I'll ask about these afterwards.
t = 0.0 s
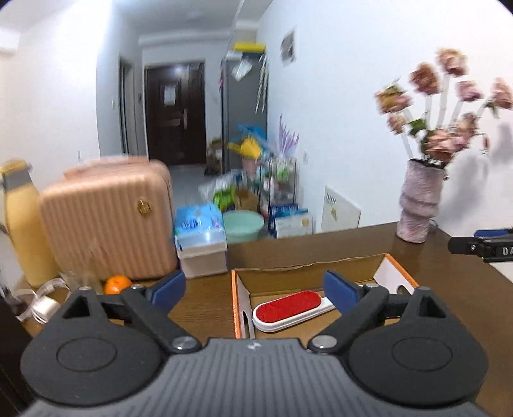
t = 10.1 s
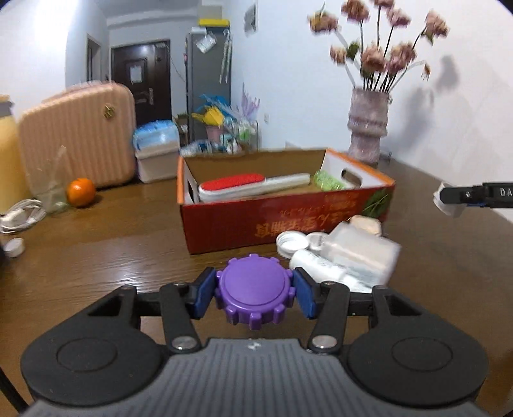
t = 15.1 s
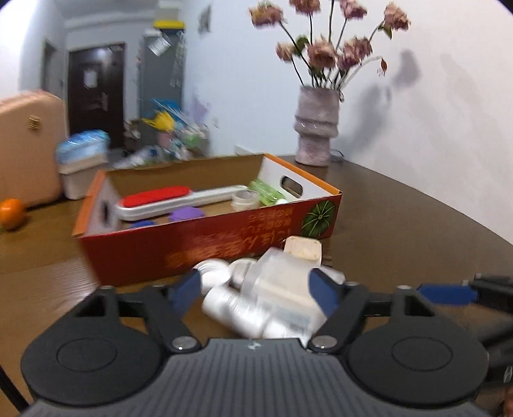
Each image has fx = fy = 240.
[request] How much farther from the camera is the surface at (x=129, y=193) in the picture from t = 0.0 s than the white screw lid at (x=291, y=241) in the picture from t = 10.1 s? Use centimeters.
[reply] 10.4 cm
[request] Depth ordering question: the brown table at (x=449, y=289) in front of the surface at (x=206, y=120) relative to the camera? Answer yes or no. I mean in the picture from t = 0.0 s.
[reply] yes
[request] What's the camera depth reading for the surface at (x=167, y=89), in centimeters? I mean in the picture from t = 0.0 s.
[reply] roughly 395.1 cm
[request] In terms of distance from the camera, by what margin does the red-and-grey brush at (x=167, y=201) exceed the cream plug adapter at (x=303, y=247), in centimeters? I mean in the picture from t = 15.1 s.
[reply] roughly 9.8 cm
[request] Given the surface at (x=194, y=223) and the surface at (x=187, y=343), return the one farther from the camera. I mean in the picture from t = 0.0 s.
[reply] the surface at (x=194, y=223)
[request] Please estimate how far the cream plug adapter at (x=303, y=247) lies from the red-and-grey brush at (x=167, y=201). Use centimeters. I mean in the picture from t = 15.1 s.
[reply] roughly 22.7 cm
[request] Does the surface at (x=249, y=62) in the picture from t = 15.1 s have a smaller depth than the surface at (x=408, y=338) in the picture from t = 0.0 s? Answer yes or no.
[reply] no
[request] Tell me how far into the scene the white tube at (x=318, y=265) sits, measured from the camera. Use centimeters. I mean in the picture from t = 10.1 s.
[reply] roughly 24.6 cm
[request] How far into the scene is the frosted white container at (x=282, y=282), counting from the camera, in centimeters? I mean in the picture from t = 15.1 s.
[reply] roughly 20.6 cm
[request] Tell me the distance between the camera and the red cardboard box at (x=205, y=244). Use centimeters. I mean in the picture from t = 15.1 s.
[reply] roughly 25.0 cm
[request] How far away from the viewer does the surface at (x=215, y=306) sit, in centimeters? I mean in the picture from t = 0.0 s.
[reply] roughly 43.4 cm
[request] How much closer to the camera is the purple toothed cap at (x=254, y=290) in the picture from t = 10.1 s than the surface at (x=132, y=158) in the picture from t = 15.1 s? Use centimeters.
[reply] 232.6 cm
